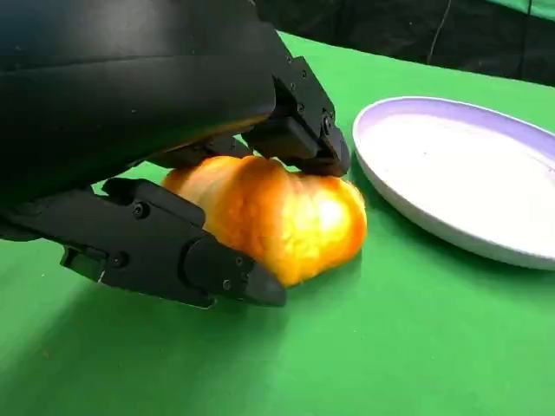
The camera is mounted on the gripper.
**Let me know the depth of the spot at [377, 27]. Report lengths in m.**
0.850

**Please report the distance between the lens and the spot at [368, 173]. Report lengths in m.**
0.217

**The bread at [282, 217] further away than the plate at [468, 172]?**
no

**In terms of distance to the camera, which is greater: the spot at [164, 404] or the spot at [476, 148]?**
spot at [476, 148]

